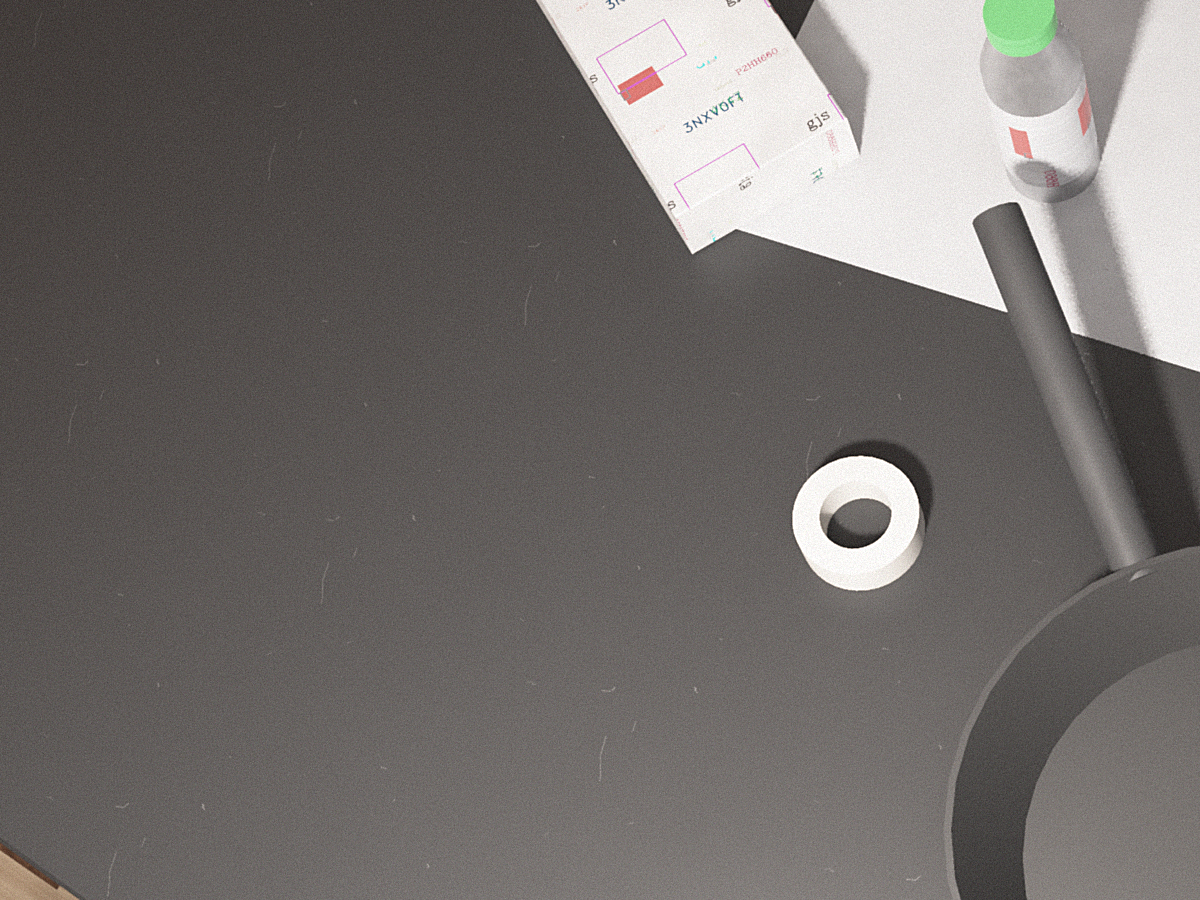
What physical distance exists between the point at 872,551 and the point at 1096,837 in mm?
156

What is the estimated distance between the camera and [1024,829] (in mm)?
1278

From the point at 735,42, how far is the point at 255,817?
416 mm

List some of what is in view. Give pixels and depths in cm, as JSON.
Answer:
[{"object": "bottle", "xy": [1038, 100], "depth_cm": 131.5}]

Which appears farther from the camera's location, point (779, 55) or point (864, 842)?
point (779, 55)

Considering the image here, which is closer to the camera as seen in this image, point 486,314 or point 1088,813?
point 1088,813

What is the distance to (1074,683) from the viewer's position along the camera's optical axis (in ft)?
4.22

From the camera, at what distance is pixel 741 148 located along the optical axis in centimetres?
140.4

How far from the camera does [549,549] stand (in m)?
1.39

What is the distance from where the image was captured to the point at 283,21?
5.055ft

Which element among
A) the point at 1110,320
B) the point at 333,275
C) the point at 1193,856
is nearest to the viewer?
the point at 1193,856

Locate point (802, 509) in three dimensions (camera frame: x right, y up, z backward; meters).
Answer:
(0.088, -0.026, -1.345)

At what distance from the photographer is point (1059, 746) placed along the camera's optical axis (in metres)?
1.29

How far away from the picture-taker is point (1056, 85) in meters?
1.31

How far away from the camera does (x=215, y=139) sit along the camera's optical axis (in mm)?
1522

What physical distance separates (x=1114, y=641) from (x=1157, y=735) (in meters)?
0.04

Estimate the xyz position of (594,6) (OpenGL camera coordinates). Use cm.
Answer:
(-0.3, 20.9, -145.4)

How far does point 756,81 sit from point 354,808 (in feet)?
1.24
